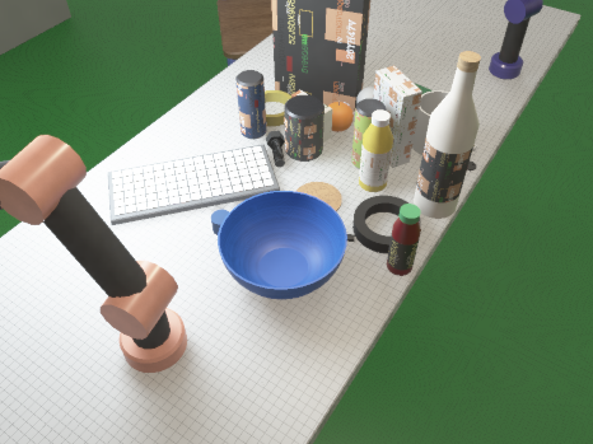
The camera is separated from the bowl at (281, 243) by 97 centimeters.
Pixel (299, 10) and pixel (27, 187) differ in depth, and the closer of them is pixel (27, 187).
In camera coordinates, the bottle at (404, 241) has a depth of 87 centimeters.
